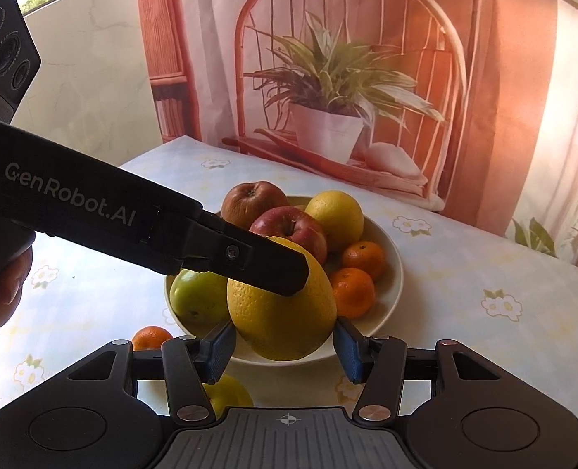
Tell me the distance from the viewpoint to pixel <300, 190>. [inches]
About 15.4 inches
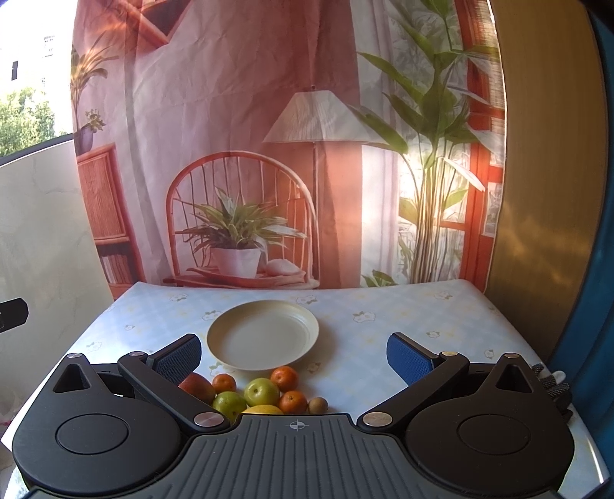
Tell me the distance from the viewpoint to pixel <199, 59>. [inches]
About 20.6 inches
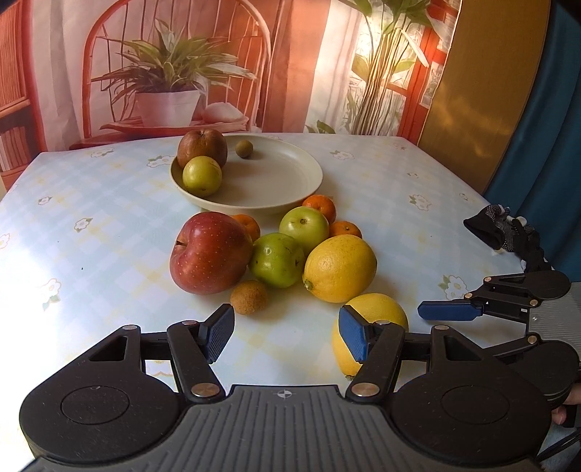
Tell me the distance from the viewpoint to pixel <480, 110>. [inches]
About 23.1 inches
